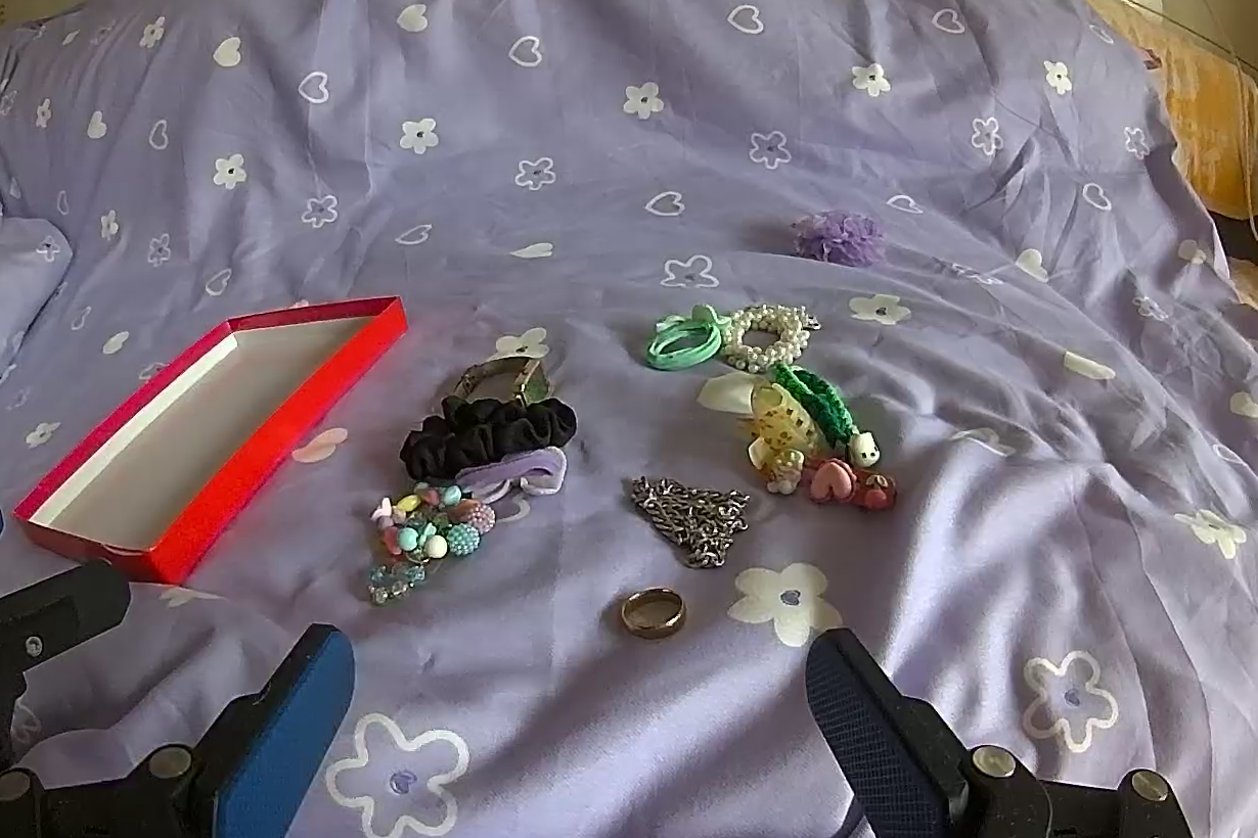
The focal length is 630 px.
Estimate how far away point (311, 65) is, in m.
0.565
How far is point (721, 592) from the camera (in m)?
0.225
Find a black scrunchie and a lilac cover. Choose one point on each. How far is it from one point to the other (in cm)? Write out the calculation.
Black scrunchie: pixel (473, 433), depth ~ 29.9 cm
Lilac cover: pixel (558, 138), depth ~ 61.2 cm
Gap in the image plane ~ 33.3 cm
Depth gap = 61.2 - 29.9 = 31.3 cm
Distance = sqrt(gap in the image plane**2 + depth gap**2) = sqrt(33.3**2 + 31.3**2) = 45.7 cm
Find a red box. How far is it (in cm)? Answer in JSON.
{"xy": [149, 489], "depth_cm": 36.6}
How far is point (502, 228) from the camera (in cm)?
56.7
